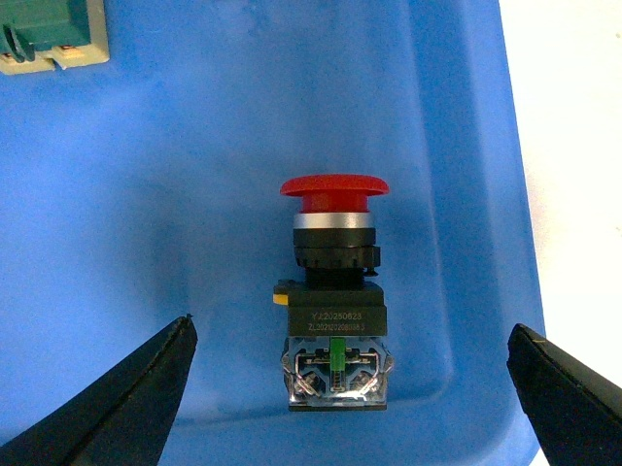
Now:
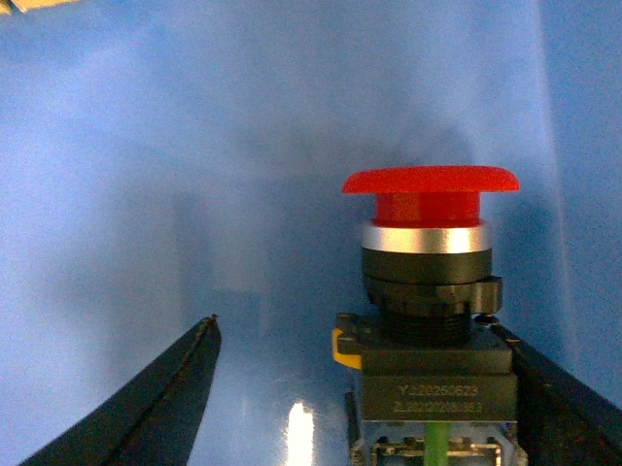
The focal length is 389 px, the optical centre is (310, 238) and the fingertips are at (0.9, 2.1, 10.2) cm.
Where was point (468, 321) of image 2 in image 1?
[360, 275]
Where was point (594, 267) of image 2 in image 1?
[453, 257]
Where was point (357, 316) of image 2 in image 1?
[293, 281]
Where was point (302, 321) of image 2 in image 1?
[254, 287]
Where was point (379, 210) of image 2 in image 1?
[304, 203]
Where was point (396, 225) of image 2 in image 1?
[314, 212]
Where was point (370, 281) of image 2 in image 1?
[297, 249]
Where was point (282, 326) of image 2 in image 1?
[240, 289]
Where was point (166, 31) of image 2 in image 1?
[165, 83]
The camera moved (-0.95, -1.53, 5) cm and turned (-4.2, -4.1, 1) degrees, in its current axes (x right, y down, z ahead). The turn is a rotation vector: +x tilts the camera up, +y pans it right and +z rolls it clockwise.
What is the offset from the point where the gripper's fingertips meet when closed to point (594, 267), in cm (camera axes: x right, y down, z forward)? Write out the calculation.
Match in image 1: (453, 257)
Lens distortion: small
Corrected for the turn = (453, 257) rotated by (4.2, 4.1, -1) degrees = (485, 226)
Disparity in x = 485 − 594 = -109 px
Pixels from centre = 485 − 310 = 175 px
Depth = (focal length × move right − pixels from centre × move ahead) / disparity = (389 × (-0.95) − 175 × 5) / (-109) = (-369.55 − 875) / (-109) = -1244.55 / (-109) = 11.4 cm
Right of the camera = (x − centre x) × depth / focal length = (594 − 310) × 11.4 / 389 = 8.3 cm
Down from the camera = (y − centre y) × depth / focal length = (267 − 238) × 11.4 / 389 = 0.8 cm
Offset = (right, down, depth) − fingertips = (8.3, 0.8, 11.4) − (0.9, 2.1, 10.2) = (7.4, -1.3, 1.2) cm
Between the fingers? no
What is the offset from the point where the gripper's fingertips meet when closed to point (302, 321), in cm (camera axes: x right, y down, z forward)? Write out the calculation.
Match in image 1: (254, 287)
Lens distortion: small
Corrected for the turn = (254, 287) rotated by (4.2, 4.1, -1) degrees = (283, 259)
Disparity in y = 259 − 321 = -62 px
Pixels from centre = 259 − 238 = 21 px
Depth = (focal length × move down − pixels from centre × move ahead) / disparity = (389 × (-1.53) − 21 × 5) / (-62) = (-595.17 − 105) / (-62) = -700.17 / (-62) = 11.3 cm
Right of the camera = (x − centre x) × depth / focal length = (302 − 310) × 11.3 / 389 = -0.2 cm
Down from the camera = (y − centre y) × depth / focal length = (321 − 238) × 11.3 / 389 = 2.4 cm
Offset = (right, down, depth) − fingertips = (-0.2, 2.4, 11.3) − (0.9, 2.1, 10.2) = (-1.1, 0.3, 1.1) cm
Between the fingers? maybe
